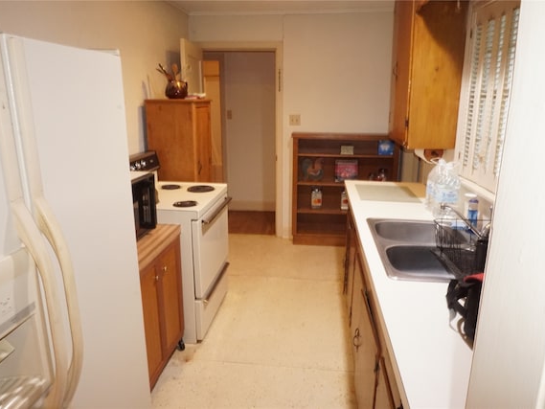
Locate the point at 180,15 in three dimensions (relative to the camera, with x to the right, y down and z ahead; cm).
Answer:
(-87, -179, 380)

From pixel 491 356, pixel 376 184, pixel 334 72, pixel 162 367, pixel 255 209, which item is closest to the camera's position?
pixel 491 356

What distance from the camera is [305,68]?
3957 mm

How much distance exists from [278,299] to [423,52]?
6.44 ft

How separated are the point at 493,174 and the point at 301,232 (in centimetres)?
259

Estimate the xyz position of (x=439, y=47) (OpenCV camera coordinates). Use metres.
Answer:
(0.90, -0.85, 2.15)

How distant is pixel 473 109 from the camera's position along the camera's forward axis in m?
2.07

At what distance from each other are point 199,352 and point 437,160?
1.93 m

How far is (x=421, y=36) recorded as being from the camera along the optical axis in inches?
83.3

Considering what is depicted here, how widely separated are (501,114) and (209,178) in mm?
2321

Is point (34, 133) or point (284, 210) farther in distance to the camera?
point (284, 210)

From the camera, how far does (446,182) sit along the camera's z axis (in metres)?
2.19

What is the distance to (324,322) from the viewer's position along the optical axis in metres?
2.75

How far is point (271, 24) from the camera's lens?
12.8ft

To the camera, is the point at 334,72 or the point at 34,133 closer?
the point at 34,133

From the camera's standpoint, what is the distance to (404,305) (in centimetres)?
123

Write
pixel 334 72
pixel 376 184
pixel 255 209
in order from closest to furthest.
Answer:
pixel 376 184, pixel 334 72, pixel 255 209

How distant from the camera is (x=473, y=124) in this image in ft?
6.79

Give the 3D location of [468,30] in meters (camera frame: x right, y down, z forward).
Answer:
(1.05, -0.93, 2.12)

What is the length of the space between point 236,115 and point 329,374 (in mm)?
3748

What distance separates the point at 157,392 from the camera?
6.86ft

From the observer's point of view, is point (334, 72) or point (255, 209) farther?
point (255, 209)

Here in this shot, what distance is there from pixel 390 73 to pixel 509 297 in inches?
151
